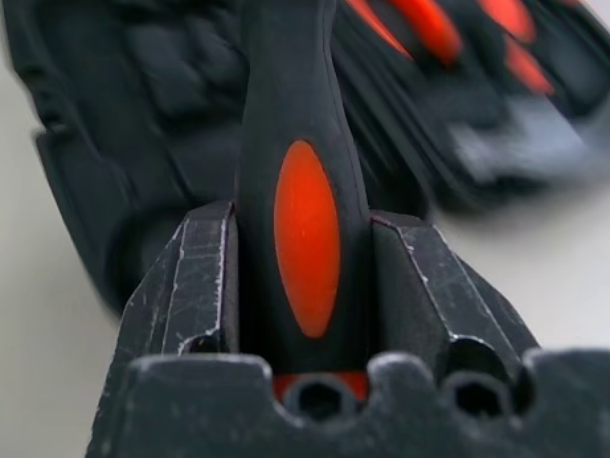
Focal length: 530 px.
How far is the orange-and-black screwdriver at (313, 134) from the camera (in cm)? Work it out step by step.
Physical span ≈ 1.9 cm
Opposite edges: (244, 134), (351, 134)
Span in the image = 351 - 244 = 107 px
Depth = focal length · physical span / span in the image = 530 · 1.9 / 107 = 9.4 cm
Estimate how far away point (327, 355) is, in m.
0.08
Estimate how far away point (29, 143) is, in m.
0.24
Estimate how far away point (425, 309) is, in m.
0.07
